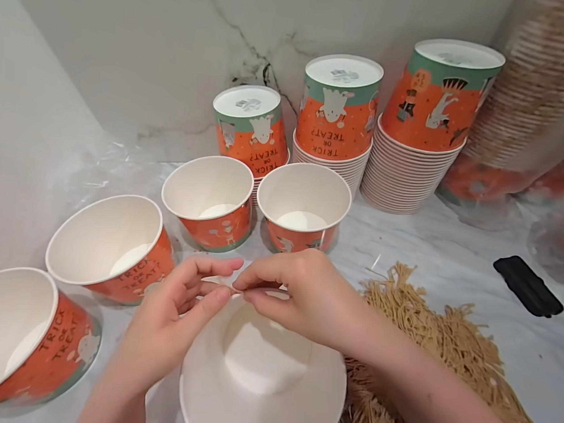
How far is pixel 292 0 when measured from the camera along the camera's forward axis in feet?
1.406

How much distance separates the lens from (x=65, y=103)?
522 millimetres

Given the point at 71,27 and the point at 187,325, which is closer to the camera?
the point at 187,325

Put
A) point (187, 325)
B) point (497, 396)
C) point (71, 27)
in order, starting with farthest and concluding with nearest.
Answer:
point (71, 27) → point (497, 396) → point (187, 325)

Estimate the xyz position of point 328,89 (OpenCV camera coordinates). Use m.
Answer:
(0.074, -0.192, 0.386)

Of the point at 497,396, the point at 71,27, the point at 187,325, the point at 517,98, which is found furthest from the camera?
the point at 71,27

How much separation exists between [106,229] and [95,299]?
129mm

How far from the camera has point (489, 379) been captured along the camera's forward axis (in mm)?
360

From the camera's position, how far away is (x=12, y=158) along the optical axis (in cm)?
43.0

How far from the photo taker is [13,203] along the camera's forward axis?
43.3 centimetres

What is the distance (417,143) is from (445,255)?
9.19 inches

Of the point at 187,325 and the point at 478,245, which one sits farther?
the point at 478,245

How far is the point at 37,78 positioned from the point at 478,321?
0.929 m

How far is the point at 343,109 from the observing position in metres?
0.403

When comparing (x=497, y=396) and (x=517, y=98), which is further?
(x=517, y=98)

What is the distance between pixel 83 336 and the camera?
36.8 cm

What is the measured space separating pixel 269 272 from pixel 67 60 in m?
0.633

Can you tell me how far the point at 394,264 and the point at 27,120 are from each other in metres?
0.750

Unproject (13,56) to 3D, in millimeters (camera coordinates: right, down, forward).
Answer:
(-475, -274, 434)

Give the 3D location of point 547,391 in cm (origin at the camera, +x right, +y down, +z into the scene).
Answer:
(39.0, 26.5, 36.0)

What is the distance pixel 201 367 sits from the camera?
34.5 cm

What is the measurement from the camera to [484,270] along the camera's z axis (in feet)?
1.570

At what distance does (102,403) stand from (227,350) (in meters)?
0.185
